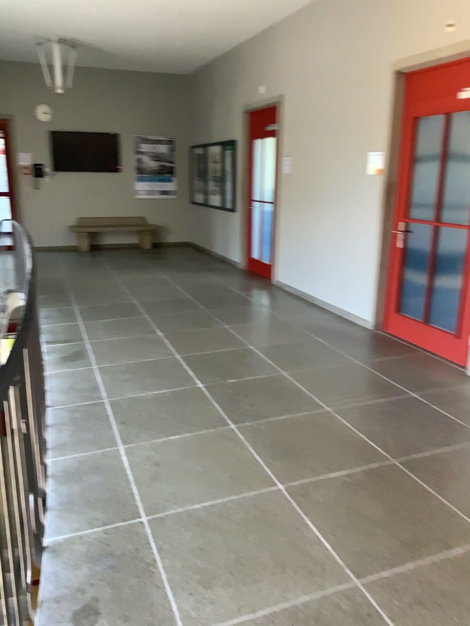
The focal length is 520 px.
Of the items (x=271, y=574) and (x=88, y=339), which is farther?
(x=88, y=339)

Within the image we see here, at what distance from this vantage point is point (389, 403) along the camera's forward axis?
11.7 feet

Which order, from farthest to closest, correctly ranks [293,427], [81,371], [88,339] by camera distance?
[88,339] → [81,371] → [293,427]

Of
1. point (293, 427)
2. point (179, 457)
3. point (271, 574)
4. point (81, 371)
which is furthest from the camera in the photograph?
point (81, 371)

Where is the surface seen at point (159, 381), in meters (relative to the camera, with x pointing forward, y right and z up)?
(3.88, -0.56, -0.56)

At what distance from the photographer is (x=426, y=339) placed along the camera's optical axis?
178 inches

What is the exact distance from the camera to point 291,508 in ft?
7.99

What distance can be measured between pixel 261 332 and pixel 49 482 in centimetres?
273

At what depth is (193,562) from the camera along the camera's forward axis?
2.09 meters

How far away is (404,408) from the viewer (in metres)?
3.49

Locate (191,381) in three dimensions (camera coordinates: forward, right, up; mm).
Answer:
(3893, -322, -563)

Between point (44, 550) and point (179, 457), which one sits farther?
point (179, 457)

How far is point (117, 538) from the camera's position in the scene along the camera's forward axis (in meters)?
2.23

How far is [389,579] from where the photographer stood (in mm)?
2014

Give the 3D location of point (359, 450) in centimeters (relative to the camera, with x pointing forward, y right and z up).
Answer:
(296, 71, -82)

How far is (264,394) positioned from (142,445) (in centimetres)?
105

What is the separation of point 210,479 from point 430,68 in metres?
3.66

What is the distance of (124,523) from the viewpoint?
2.32 meters

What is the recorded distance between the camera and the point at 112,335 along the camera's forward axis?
16.0 ft

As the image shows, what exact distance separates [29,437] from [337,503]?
56.2 inches

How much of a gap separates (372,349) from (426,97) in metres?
2.16

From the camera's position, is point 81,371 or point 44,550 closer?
point 44,550

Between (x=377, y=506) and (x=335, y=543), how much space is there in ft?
1.16
